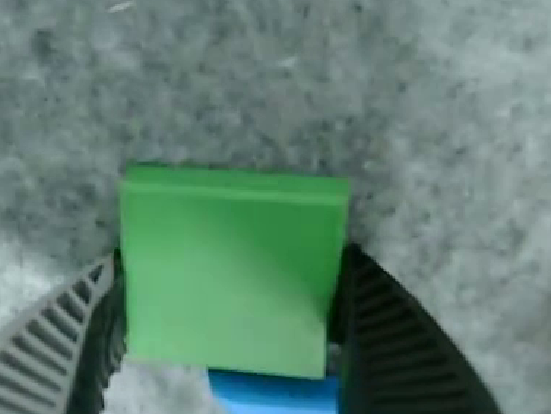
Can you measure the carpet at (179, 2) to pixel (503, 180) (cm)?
~6.6 centimetres
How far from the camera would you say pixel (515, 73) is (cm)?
Pixel (515, 73) sits about 11.6 centimetres away.
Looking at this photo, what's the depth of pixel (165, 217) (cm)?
Pixel (165, 217) sits about 11.4 centimetres away.
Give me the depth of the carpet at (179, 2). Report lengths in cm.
Depth: 10.3 centimetres.
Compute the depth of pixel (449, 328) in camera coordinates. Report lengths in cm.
I'd estimate 14.1 centimetres.
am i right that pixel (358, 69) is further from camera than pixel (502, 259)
no
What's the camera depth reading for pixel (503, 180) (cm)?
Somewhere near 12.6 centimetres.
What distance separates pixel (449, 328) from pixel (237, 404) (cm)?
Around 4.5 centimetres.
